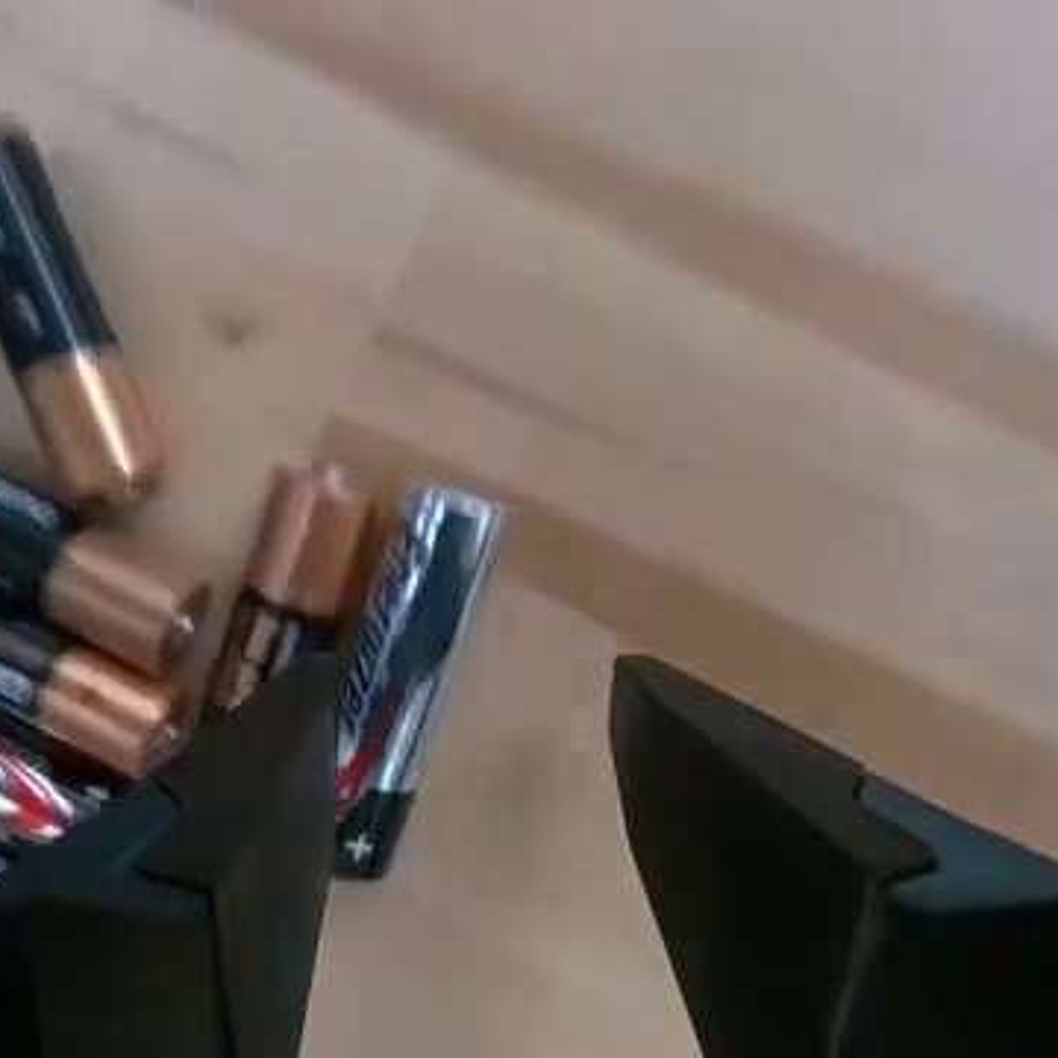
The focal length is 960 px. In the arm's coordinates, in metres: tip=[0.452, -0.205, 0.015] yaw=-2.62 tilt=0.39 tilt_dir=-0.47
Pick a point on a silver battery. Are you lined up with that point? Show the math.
Silver battery: at (404, 662)
Spot straight below the gripper: (501, 674)
Gap right in the picture: about -0.012 m
Gap up in the picture: about 0.002 m
Picture right, in the arm's axes = (cos(yaw), sin(yaw)) = (cos(-2.62), sin(-2.62)) = (-0.867, -0.498)
Picture up, in the arm's axes = (-sin(yaw), cos(yaw)) = (0.498, -0.867)
Move = gap right * picture right + gap up * picture up = -0.012 * (-0.867, -0.498) + 0.002 * (0.498, -0.867) = (0.011, 0.004) m
Goal = tip + move = (0.452, -0.205) + (0.011, 0.004) = (0.463, -0.201) m
Distance to move = sqrt(0.011^2 + 0.004^2) = 0.012 m
Lined up (within 0.02 m)? 0.012 < 0.02, so yes
